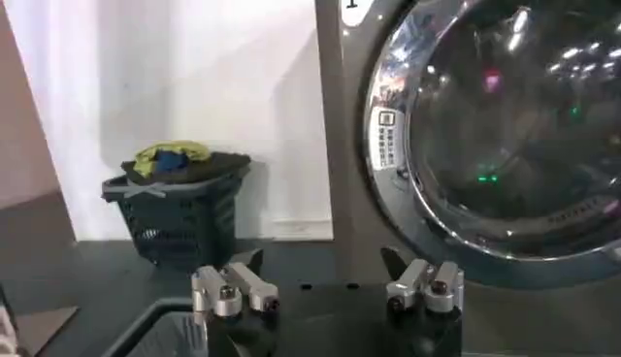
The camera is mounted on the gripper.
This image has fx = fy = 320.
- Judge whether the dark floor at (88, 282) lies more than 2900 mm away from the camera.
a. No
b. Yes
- a
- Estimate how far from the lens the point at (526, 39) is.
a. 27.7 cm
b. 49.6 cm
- b
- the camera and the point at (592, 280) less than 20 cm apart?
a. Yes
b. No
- b
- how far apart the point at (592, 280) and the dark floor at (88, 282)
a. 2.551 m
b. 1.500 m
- b
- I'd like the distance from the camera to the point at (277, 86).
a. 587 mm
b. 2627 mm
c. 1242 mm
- c
